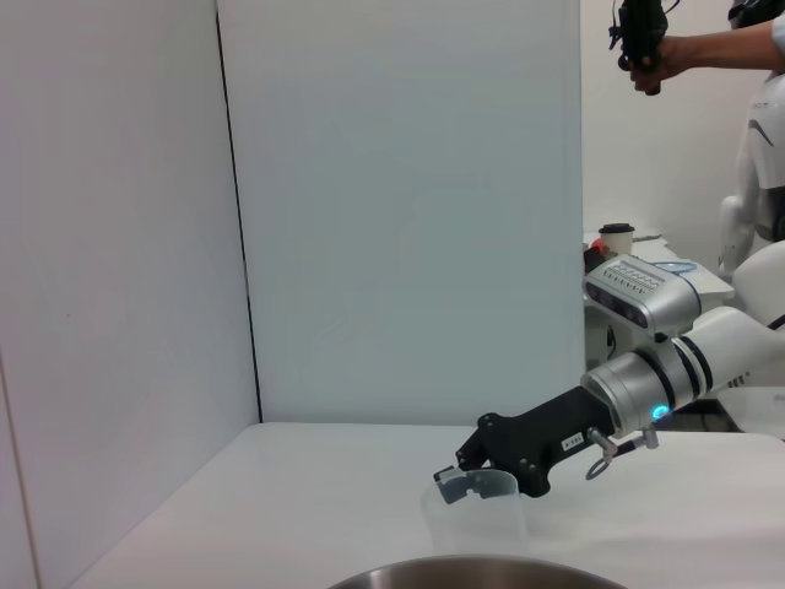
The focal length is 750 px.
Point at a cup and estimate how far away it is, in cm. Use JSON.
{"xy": [617, 233], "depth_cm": 197.6}
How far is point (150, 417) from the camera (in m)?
0.705
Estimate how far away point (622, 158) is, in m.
2.471
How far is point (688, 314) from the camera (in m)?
0.550
